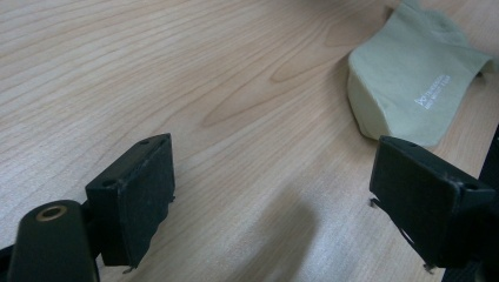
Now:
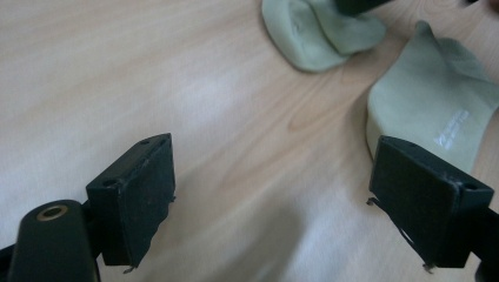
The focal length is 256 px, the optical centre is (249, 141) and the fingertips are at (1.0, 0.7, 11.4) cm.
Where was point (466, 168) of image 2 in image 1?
[444, 124]
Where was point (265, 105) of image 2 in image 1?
[248, 58]
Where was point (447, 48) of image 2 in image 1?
[433, 20]
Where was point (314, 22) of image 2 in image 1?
out of view
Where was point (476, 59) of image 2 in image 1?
[462, 32]
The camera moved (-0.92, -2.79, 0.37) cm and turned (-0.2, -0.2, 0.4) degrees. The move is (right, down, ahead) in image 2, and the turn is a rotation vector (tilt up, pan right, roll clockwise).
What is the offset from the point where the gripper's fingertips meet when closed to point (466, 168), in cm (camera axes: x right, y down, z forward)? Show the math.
Same point in image 1: (444, 124)
Lens distortion: small
With the camera's turn undone = (444, 124) rotated by (0.2, 0.2, -0.4) degrees = (445, 122)
Disparity in y = 122 - 168 = -46 px
Pixels from centre = 122 - 141 = -19 px
Depth = (focal length · move down - pixels from centre · move ahead) / disparity = (256 · (-2.79) - (-19) · 0.37) / (-46) = (-714.24 - (-7.03)) / (-46) = -707.21 / (-46) = 15.4 cm
Right of the camera ≈ 13.2 cm
Down from the camera ≈ 1.7 cm
From the fingertips = (right, down, depth) - fingertips = (13.2, 1.7, 15.4) - (1.0, 0.7, 11.4) = (12.2, 1.0, 4.0) cm
Between the fingers? no
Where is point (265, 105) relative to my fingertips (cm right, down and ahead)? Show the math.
Same point in image 1: (248, 58)
Lens distortion: small
With the camera's turn undone = (248, 58) rotated by (0.2, 0.2, -0.4) degrees = (248, 57)
Disparity in y = 57 - 105 = -48 px
Pixels from centre = 57 - 141 = -84 px
Depth = (focal length · move down - pixels from centre · move ahead) / disparity = (256 · (-2.79) - (-84) · 0.37) / (-48) = (-714.24 - (-31.08)) / (-48) = -683.16 / (-48) = 14.2 cm
Right of the camera = (x - centre x) · depth / focal length = (265 - 249) · 14.2 / 256 = 0.9 cm
Down from the camera = (y - centre y) · depth / focal length = (105 - 141) · 14.2 / 256 = -2.0 cm
From the fingertips = (right, down, depth) - fingertips = (0.9, -2.0, 14.2) - (1.0, 0.7, 11.4) = (-0.1, -2.7, 2.8) cm
Between the fingers? no
